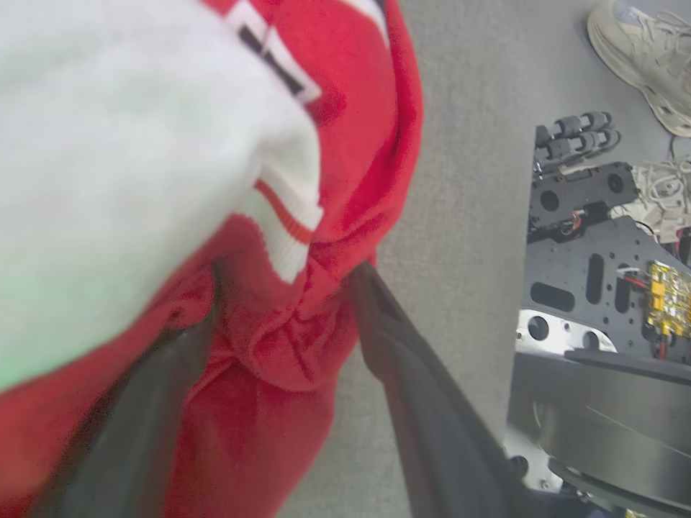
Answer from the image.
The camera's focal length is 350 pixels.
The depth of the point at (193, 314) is 8.0 centimeters.
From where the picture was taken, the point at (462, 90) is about 15.4 centimeters away.
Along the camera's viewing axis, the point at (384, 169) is 10.2 centimeters out.
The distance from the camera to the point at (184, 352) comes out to 7.3 centimeters.
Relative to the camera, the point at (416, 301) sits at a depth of 13.5 centimeters.
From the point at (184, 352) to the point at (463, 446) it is 5.6 centimeters.
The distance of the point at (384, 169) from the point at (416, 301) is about 5.5 centimeters.
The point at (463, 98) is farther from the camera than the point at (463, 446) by 9.4 centimeters.
